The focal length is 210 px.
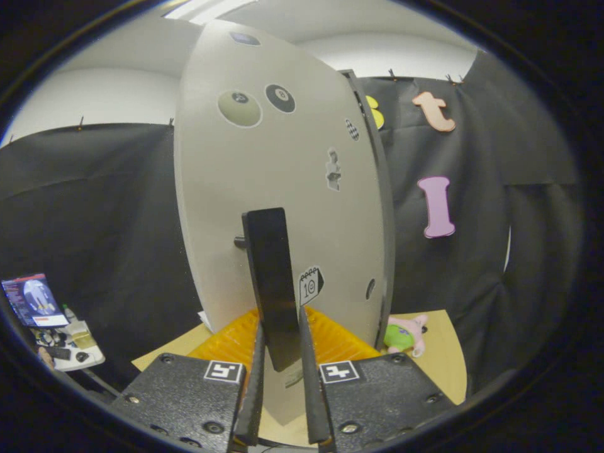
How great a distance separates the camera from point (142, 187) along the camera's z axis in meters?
0.853

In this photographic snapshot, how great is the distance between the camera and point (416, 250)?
0.840m

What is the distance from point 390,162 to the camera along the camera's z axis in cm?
84.3

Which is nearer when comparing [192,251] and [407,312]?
[192,251]

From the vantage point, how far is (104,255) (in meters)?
0.650

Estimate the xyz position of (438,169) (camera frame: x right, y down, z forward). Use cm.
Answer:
(61.5, -29.4, 74.3)

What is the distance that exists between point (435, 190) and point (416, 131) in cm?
32.6

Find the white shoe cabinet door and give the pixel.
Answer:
[275,188]

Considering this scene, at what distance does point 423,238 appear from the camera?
0.821 metres

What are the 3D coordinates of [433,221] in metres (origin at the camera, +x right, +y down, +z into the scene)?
(0.583, -0.033, 0.781)

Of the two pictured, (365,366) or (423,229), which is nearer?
(365,366)

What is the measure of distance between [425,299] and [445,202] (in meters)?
0.540

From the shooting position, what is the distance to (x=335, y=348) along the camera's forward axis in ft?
0.288

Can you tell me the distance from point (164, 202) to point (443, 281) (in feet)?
5.067

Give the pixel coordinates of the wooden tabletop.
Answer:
(448,358)

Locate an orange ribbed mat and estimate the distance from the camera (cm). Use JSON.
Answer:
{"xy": [335, 340], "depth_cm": 9.6}

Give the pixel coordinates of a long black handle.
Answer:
[270, 277]

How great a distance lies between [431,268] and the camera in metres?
0.818

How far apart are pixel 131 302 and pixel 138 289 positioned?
106mm

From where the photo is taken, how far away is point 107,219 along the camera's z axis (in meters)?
0.674
